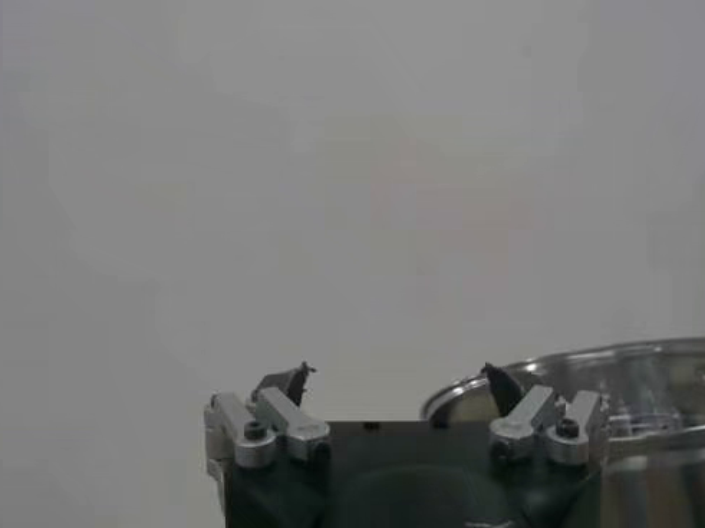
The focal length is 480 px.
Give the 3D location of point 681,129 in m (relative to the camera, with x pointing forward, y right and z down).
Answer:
(0.756, 0.542, -0.221)

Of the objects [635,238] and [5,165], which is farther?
[635,238]

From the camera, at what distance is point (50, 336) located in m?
0.611

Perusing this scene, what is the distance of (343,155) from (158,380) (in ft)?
1.315

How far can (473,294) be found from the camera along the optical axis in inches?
28.56

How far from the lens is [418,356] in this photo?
706mm

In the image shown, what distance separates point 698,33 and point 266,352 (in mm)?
861

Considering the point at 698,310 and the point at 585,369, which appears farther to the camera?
the point at 698,310

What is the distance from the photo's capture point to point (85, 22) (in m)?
0.622

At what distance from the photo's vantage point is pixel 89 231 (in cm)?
62.2

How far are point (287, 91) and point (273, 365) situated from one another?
0.385 m

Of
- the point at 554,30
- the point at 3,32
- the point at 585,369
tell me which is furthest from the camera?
the point at 554,30

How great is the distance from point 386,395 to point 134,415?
344 mm

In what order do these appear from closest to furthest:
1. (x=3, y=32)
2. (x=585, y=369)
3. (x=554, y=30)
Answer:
(x=585, y=369) < (x=3, y=32) < (x=554, y=30)

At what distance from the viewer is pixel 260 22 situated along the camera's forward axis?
667 millimetres

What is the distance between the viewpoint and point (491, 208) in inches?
28.58

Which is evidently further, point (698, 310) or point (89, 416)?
point (698, 310)

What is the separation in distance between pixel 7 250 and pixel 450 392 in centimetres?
56.4

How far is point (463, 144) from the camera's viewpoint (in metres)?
0.723

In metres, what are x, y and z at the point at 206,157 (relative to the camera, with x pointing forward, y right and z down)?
(0.652, -0.198, -0.144)

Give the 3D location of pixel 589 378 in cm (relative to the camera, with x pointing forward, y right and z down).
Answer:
(46.3, 23.8, 11.5)

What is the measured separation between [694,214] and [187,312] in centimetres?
81.2

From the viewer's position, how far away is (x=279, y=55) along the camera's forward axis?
26.50 inches
